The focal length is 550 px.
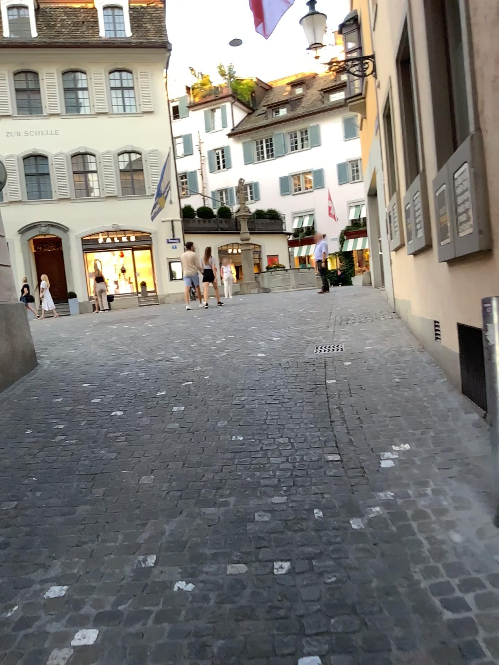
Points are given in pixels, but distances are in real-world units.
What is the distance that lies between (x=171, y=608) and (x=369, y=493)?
131 centimetres

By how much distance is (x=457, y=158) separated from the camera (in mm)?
3682

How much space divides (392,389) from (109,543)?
297 centimetres

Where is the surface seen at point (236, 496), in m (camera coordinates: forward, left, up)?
(3.16, 0.07, -0.98)

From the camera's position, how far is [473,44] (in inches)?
128

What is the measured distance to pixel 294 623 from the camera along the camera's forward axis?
81.5 inches

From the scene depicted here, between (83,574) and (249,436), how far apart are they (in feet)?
5.85

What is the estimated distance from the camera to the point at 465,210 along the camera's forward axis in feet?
12.0

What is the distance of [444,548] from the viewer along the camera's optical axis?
2.47 metres

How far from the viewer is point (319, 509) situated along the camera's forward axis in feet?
9.63

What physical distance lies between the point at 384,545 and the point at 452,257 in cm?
235

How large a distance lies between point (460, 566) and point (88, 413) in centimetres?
352

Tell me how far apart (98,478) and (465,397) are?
2.94 m

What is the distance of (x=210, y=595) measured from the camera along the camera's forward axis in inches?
89.5

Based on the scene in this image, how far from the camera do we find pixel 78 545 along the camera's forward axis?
2.76m

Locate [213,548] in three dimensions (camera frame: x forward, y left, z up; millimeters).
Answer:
(2627, 168, -1062)

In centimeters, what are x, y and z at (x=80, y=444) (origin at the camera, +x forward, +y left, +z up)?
(421, 128, -91)

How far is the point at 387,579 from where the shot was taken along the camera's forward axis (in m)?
2.29
